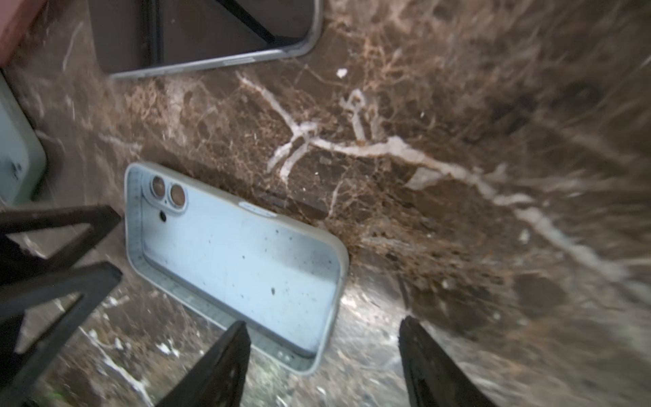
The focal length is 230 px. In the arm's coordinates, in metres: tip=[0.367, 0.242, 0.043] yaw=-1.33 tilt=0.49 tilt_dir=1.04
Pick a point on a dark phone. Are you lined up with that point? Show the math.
Dark phone: pixel (211, 27)
Where the gripper would land: (339, 302)
Error right in the image ≈ -0.065 m
Error up in the image ≈ 0.127 m
Image right, in the arm's axes = (cos(yaw), sin(yaw)) = (cos(-1.33), sin(-1.33)) = (0.238, -0.971)
Image up, in the arm's axes = (-sin(yaw), cos(yaw)) = (0.971, 0.238)
Move = error right × image right + error up × image up = -0.065 × (0.238, -0.971) + 0.127 × (0.971, 0.238) = (0.108, 0.093) m
Goal = tip + move = (0.367, 0.242) + (0.108, 0.093) = (0.475, 0.335) m
Length of the move = √(0.108² + 0.093²) = 0.143 m
Lined up (within 0.02 m)? 0.143 ≥ 0.02, so no
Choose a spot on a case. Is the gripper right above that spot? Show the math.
Case: pixel (239, 260)
Where the gripper would land: (339, 302)
Error right in the image ≈ -0.061 m
Error up in the image ≈ 0.013 m
Image right, in the arm's axes = (cos(yaw), sin(yaw)) = (cos(-1.33), sin(-1.33)) = (0.238, -0.971)
Image up, in the arm's axes = (-sin(yaw), cos(yaw)) = (0.971, 0.238)
Move = error right × image right + error up × image up = -0.061 × (0.238, -0.971) + 0.013 × (0.971, 0.238) = (-0.002, 0.062) m
Goal = tip + move = (0.367, 0.242) + (-0.002, 0.062) = (0.365, 0.304) m
Length of the move = √((-0.002)² + 0.062²) = 0.062 m
Lined up (within 0.02 m)? 0.062 ≥ 0.02, so no
